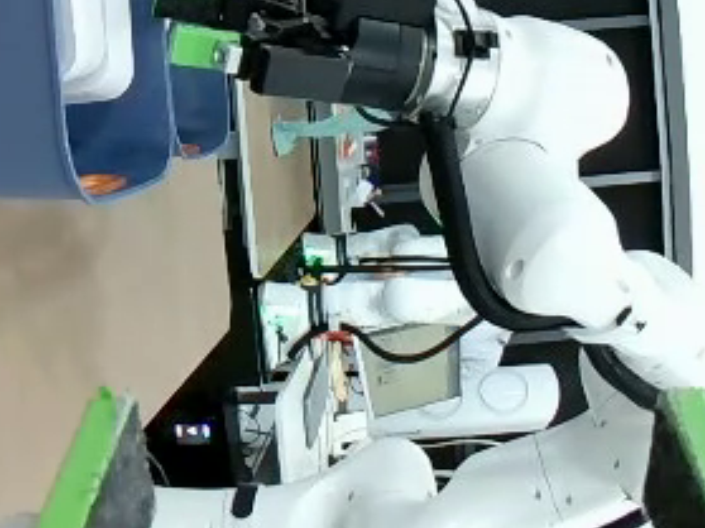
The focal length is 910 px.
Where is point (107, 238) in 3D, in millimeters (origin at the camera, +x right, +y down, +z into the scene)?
(-209, -20, 758)

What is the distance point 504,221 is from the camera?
540mm

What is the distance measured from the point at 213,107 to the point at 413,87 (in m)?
0.295

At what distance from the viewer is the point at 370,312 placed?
2.517 metres

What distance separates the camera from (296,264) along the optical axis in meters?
2.791

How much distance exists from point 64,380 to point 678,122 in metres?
4.197

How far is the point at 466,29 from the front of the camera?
1.722 feet

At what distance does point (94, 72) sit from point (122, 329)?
323 mm

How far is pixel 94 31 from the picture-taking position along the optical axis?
0.495 meters

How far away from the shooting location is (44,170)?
42.6cm

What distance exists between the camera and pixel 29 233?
0.602 m

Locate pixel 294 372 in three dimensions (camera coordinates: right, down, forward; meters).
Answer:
(-0.156, 0.292, 2.425)

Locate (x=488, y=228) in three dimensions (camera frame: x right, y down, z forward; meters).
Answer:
(0.082, -0.021, 0.546)

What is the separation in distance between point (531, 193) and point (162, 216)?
51.0cm

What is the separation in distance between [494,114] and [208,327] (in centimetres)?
63.8

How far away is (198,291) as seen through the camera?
1.059 metres

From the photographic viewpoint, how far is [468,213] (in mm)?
556

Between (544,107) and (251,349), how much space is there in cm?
182.4
